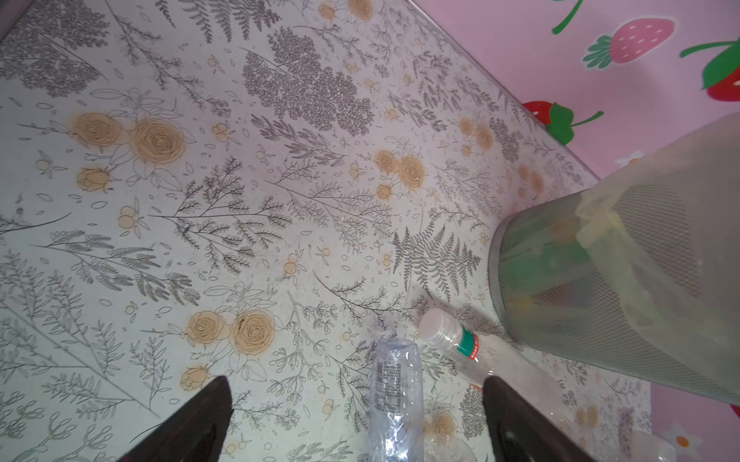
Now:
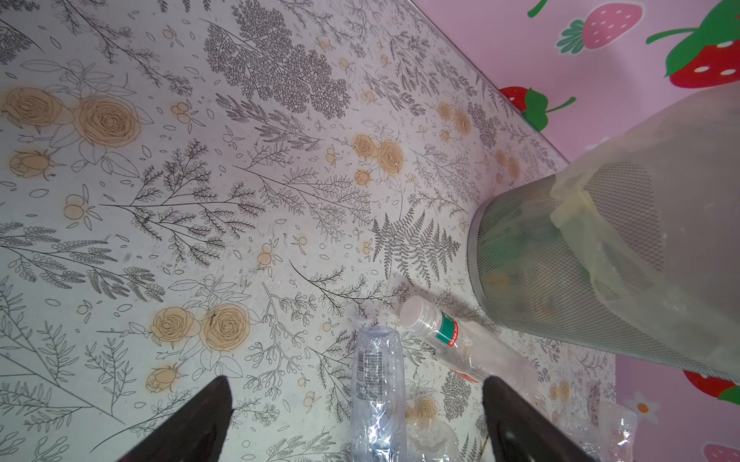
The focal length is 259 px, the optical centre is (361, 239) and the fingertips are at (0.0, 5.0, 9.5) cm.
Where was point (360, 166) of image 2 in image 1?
[382, 181]
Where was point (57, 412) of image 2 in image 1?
[104, 403]
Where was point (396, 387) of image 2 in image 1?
[414, 400]
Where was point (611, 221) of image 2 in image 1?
[642, 243]
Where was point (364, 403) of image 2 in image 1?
[381, 414]
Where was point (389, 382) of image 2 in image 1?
[407, 395]
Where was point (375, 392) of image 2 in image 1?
[393, 404]
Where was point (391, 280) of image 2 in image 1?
[410, 292]
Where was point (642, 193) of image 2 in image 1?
[675, 215]
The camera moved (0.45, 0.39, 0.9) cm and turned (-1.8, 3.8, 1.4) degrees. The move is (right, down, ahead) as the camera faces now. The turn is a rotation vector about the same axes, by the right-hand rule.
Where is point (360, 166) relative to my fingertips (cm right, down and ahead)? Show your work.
In image 1: (382, 181)
Lens distortion: small
With the camera's turn undone = (382, 181) rotated by (1.8, -3.8, -1.4) degrees = (363, 172)
Shift in y = 172 - 166 = 6 px, too small to triangulate
Depth by eye ≈ 31.7 cm
Right of the camera ≈ -0.1 cm
Down from the camera ≈ -8.4 cm
From the fingertips = (right, down, depth) - fingertips = (-0.1, -8.4, 31.7) - (0.0, 5.0, 9.5) = (-0.1, -13.4, 22.2) cm
Between the fingers? no
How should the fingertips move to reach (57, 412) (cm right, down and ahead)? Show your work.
In image 1: (104, 403)
Lens distortion: small
With the camera's turn undone = (104, 403) rotated by (1.8, -3.8, -1.4) degrees = (78, 410)
Shift in x = 78 - 57 = 21 px
Pixels from centre = 78 - 361 = -283 px
Depth = (focal length · move right - pixels from centre · move ahead) / shift = (259 · 0.45 - (-283) · 0.9) / 21 = (116.55 - (-254.7)) / 21 = 371.25 / 21 = 17.7 cm
Right of the camera ≈ -20.9 cm
Down from the camera ≈ 11.1 cm
From the fingertips = (right, down, depth) - fingertips = (-20.9, 11.1, 17.7) - (0.0, 5.0, 9.5) = (-20.9, 6.1, 8.2) cm
Between the fingers? no
